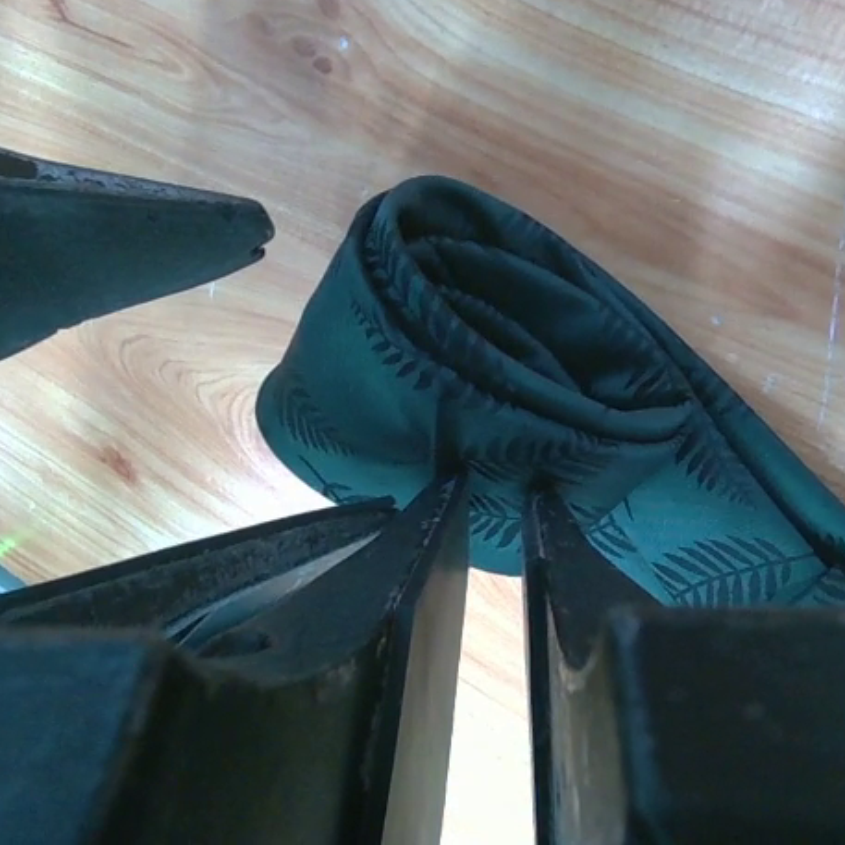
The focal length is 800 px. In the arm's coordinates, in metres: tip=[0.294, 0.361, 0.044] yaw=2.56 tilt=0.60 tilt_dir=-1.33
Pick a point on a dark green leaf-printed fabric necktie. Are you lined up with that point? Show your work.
Dark green leaf-printed fabric necktie: at (481, 359)
Where the gripper would land if lowered straight down: (492, 492)
Gap right in the image ≈ 0.005 m
Gap up in the image ≈ 0.033 m
Image right, in the arm's axes = (cos(yaw), sin(yaw)) = (cos(2.56), sin(2.56)) = (-0.836, 0.549)
Image up, in the arm's axes = (-sin(yaw), cos(yaw)) = (-0.549, -0.836)
Move = gap right × image right + gap up × image up = 0.005 × (-0.836, 0.549) + 0.033 × (-0.549, -0.836) = (-0.022, -0.025) m
Goal = tip + move = (0.294, 0.361) + (-0.022, -0.025) = (0.272, 0.336) m
Length of the move = √((-0.022)² + (-0.025)²) = 0.033 m
Lined up (within 0.02 m)? 0.033 ≥ 0.02, so no
